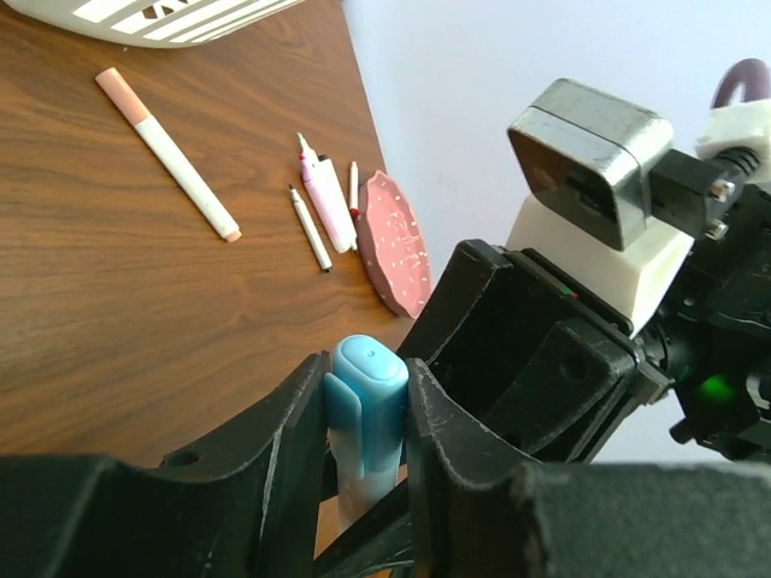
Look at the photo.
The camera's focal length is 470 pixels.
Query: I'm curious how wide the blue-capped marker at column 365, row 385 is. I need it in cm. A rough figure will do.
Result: Approximately 2 cm
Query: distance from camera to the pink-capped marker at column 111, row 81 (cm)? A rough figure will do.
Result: Approximately 26 cm
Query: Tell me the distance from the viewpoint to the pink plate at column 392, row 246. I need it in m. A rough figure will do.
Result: Approximately 0.62 m
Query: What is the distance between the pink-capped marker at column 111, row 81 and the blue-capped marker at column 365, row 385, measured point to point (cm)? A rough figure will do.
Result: Approximately 25 cm
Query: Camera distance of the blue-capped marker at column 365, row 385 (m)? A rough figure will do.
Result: Approximately 0.12 m
